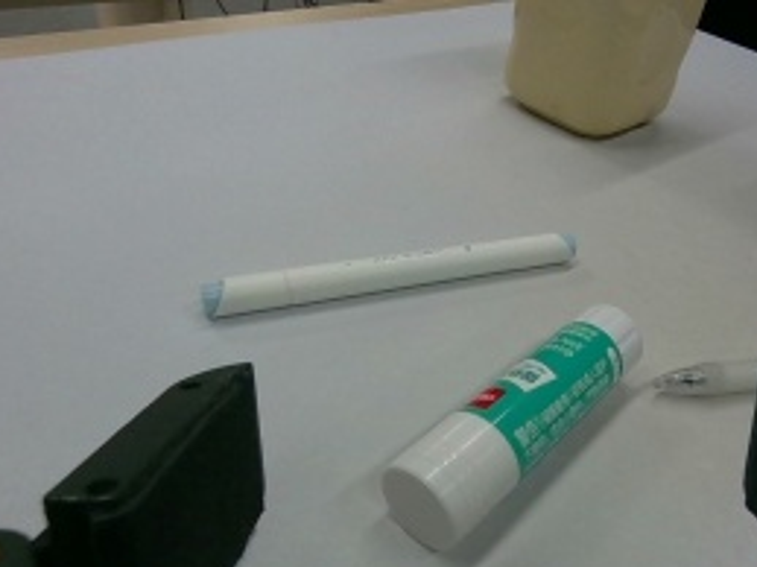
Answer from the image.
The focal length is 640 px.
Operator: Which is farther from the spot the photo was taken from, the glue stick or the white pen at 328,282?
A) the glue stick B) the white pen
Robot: B)
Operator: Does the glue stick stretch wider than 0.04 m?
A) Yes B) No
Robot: B)
